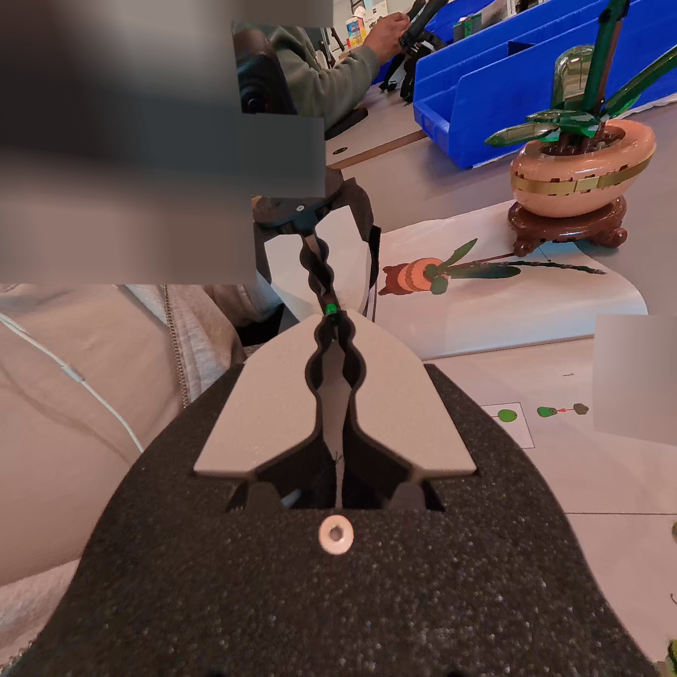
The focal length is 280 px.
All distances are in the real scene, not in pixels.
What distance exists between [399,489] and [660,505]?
14.8 centimetres

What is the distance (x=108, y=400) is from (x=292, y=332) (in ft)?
0.471

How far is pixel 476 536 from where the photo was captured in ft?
0.161

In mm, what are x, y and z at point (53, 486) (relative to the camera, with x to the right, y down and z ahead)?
(-144, 75, 144)

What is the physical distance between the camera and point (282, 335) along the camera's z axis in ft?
0.354

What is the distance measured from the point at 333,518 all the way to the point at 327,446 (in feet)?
0.482

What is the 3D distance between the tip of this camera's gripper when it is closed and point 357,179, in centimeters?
45.6

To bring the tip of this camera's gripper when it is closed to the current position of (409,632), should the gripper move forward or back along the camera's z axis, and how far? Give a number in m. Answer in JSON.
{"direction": "back", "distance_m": 0.104}

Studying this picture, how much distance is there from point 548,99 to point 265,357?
1.496 feet

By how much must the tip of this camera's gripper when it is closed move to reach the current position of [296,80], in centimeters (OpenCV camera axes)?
(-9.1, -55.3, 47.8)

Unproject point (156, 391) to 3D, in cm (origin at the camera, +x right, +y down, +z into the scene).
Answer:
(-12.6, 3.7, 19.7)

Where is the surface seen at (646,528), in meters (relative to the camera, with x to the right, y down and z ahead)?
(0.130, 0.080, 0.120)

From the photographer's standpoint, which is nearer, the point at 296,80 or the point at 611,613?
the point at 611,613

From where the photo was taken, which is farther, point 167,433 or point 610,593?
point 610,593

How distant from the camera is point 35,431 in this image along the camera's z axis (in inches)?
5.78

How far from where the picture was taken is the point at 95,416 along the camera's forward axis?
16.6 cm

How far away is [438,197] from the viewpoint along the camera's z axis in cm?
36.7

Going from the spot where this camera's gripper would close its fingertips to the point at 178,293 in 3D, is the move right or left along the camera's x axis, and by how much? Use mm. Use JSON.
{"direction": "left", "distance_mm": 121}

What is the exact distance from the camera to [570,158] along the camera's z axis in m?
0.192

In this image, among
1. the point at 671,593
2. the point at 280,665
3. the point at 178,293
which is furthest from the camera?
the point at 178,293

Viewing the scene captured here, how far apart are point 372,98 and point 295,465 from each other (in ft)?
3.832

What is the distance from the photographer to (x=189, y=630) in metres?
0.039

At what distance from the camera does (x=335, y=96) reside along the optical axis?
67.8cm

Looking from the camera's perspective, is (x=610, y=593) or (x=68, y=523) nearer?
(x=610, y=593)

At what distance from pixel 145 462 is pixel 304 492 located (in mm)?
133

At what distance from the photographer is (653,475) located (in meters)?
0.130

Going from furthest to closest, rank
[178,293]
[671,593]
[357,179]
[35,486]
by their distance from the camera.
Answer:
[357,179], [178,293], [35,486], [671,593]
